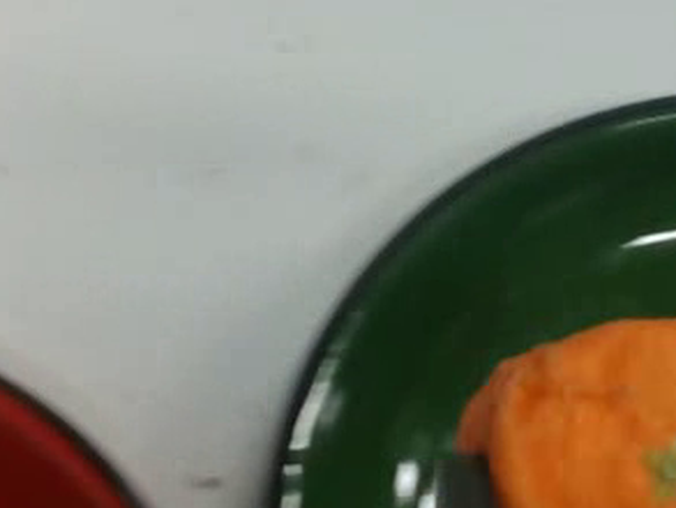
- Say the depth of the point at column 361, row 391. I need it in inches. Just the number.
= 12.2
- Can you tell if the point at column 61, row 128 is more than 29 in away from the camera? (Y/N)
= N
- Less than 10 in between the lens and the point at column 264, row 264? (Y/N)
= N
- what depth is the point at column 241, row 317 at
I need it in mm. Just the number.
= 349
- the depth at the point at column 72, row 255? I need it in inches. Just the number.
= 14.2
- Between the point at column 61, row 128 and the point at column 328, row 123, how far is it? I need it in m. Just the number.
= 0.072
